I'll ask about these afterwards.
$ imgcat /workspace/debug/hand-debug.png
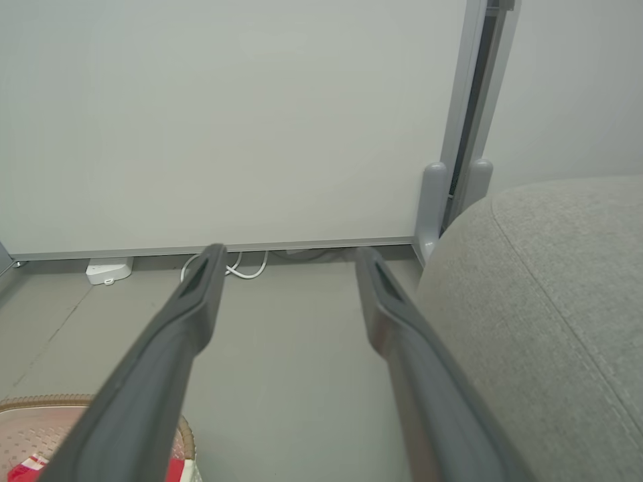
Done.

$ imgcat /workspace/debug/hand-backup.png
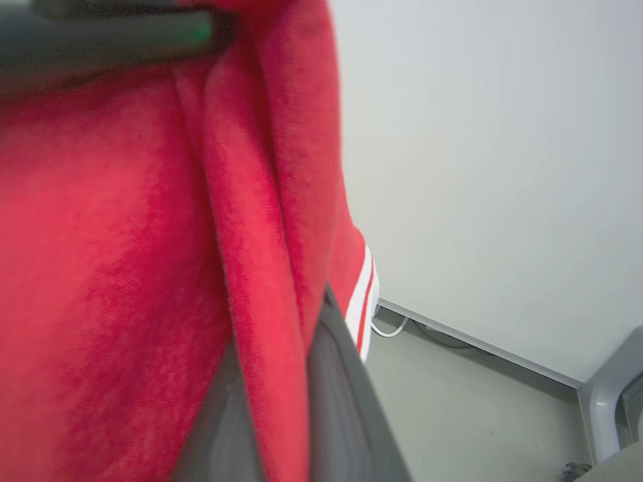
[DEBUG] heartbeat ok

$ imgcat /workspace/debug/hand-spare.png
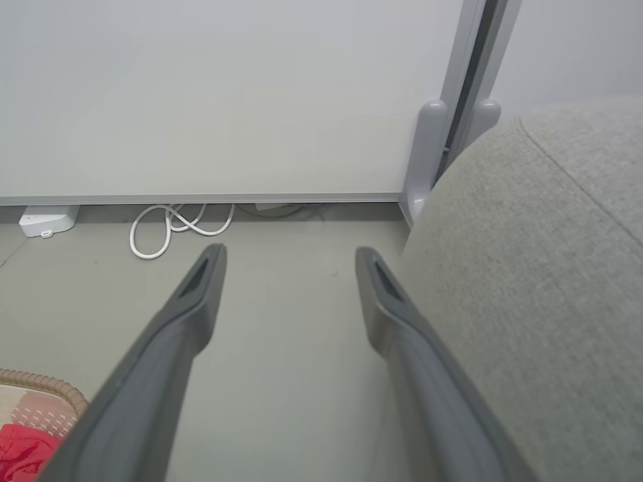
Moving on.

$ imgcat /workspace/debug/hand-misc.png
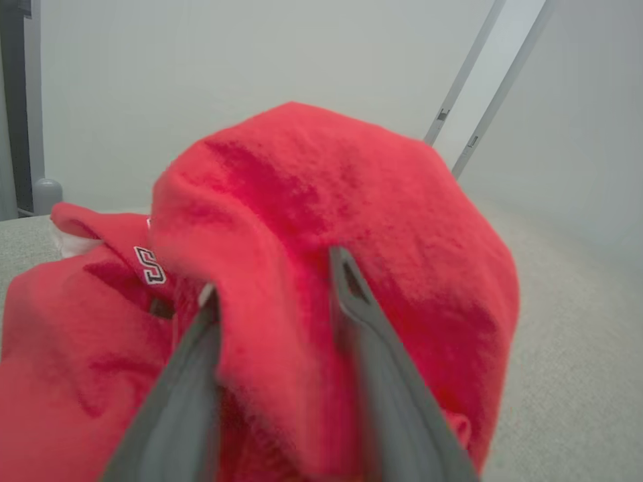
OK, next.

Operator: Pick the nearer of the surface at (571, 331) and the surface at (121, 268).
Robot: surface at (121, 268)
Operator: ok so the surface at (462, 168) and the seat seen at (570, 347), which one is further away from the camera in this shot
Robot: surface at (462, 168)
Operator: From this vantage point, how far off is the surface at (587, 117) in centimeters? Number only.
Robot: 88.6
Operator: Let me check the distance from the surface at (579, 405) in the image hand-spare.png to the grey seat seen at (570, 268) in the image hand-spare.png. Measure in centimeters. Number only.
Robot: 5.2
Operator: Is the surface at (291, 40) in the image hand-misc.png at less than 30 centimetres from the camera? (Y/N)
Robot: N.
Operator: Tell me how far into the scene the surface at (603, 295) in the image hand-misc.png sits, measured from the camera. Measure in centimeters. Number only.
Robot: 43.4
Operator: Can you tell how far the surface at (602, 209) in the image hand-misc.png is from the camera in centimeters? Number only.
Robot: 85.2
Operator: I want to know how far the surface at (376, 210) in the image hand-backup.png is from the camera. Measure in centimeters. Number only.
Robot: 62.7
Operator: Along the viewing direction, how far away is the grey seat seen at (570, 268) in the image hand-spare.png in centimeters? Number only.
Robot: 13.8
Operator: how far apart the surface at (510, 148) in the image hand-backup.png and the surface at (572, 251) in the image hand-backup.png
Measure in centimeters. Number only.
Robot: 18.4
